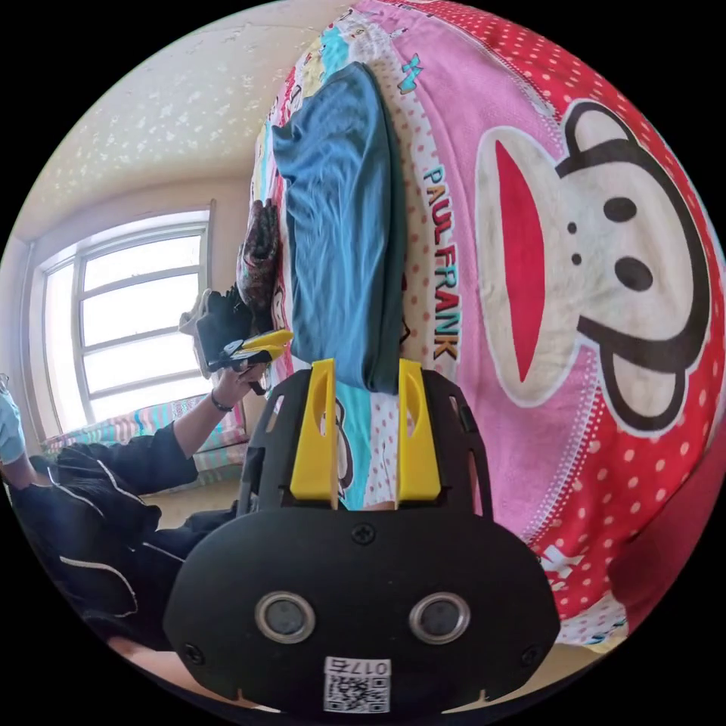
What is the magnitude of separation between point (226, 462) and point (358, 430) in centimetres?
136.3

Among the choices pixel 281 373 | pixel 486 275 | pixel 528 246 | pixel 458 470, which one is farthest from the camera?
pixel 281 373

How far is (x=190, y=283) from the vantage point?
1.304 m

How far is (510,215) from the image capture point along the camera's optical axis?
10.0cm

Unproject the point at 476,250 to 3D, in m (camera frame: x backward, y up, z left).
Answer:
(-0.130, 0.091, -0.088)

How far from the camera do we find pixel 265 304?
67.3cm

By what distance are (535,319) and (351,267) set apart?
0.186 metres

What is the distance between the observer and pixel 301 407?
87 millimetres

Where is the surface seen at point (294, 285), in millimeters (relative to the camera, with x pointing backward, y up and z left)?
(-374, 162, 124)

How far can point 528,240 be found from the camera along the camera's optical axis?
0.095 metres

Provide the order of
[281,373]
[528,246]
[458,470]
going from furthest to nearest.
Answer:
1. [281,373]
2. [528,246]
3. [458,470]

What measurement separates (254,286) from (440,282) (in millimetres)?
560

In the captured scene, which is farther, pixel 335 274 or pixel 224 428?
pixel 224 428

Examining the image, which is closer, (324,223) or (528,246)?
(528,246)

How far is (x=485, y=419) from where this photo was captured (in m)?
0.147

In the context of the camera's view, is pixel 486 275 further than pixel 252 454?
Yes

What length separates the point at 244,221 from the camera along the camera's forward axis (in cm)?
123.8

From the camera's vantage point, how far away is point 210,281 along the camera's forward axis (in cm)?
121.1

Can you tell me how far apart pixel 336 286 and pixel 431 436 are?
0.801 ft

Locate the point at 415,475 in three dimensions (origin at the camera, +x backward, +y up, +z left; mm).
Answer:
(-64, -35, -19)

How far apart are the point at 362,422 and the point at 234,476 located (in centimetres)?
165.9

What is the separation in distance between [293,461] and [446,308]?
0.524ft

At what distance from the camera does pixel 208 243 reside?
3.759ft
